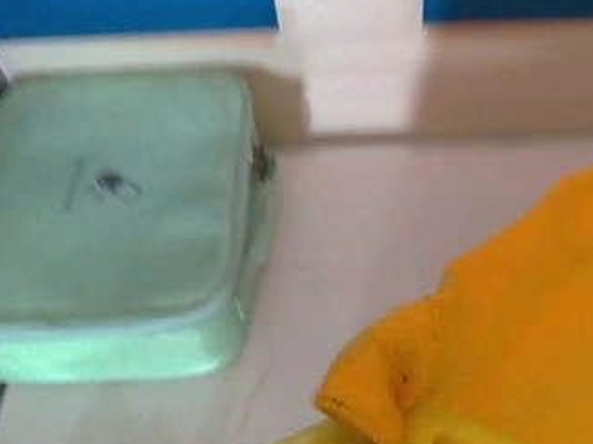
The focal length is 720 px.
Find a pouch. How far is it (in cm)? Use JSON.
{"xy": [104, 228], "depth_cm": 54.3}
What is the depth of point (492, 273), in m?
0.14
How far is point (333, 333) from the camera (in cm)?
58.2
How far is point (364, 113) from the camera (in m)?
0.69
